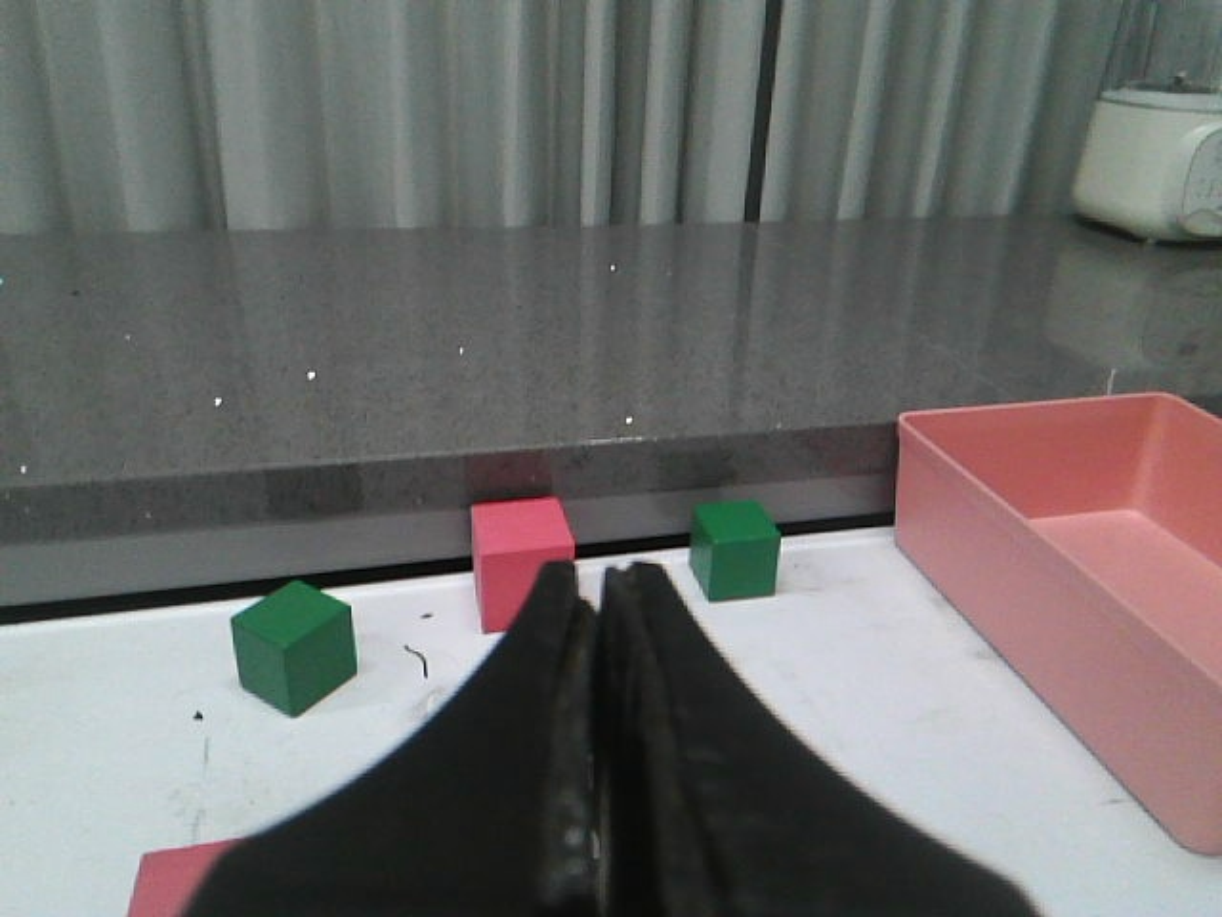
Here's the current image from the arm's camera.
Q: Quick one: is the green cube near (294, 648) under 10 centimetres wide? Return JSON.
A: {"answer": true}
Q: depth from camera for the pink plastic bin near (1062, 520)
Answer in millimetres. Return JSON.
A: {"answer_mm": 758}
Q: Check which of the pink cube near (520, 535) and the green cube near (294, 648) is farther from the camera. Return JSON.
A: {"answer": "pink cube"}
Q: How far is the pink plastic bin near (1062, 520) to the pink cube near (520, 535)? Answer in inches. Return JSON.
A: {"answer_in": 17.6}
